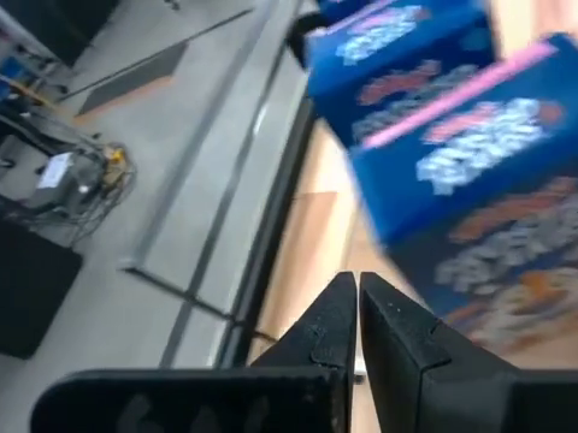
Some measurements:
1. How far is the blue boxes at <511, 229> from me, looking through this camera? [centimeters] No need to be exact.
10 cm
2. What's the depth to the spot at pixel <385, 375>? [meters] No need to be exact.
0.07 m
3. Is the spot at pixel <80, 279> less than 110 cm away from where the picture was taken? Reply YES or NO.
NO
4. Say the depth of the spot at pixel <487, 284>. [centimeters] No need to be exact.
12 cm
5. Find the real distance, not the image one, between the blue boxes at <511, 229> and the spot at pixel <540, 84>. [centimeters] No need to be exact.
4 cm
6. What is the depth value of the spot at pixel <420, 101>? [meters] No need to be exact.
0.15 m
